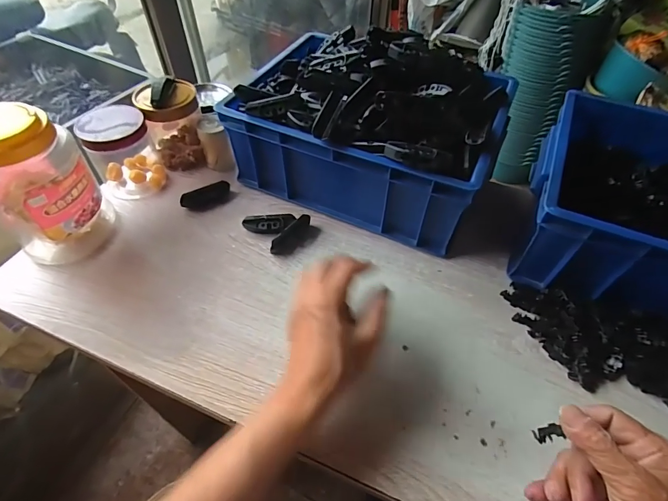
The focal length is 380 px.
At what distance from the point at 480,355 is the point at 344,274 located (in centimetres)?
18.3

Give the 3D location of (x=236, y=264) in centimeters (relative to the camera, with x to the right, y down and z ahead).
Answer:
(-12.4, 1.8, 48.1)

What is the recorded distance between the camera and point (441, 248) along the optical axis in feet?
1.580

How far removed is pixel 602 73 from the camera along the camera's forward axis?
121.6 cm

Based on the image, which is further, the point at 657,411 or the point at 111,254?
the point at 111,254

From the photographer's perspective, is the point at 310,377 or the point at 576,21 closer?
the point at 310,377

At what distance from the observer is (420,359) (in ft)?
1.337

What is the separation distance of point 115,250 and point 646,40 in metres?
1.480

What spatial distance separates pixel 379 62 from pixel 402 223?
0.650 ft

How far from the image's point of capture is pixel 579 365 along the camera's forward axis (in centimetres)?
39.7

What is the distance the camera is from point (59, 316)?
0.425m

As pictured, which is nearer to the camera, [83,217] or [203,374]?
[203,374]

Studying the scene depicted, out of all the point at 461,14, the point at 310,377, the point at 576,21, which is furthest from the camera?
the point at 461,14

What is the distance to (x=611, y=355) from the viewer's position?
0.398m

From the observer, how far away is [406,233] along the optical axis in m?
0.496

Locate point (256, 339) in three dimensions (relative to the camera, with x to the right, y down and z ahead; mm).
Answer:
(-86, 98, 418)

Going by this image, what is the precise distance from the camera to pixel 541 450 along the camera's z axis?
1.137ft

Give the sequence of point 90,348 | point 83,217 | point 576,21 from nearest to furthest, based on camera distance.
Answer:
point 90,348 → point 83,217 → point 576,21

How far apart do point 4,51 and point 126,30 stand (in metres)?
0.582

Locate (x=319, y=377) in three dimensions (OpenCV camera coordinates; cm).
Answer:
(-1.2, 10.6, 31.4)

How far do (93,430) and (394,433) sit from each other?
38.05 inches

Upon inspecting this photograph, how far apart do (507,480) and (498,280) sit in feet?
0.725

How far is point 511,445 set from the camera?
1.166ft
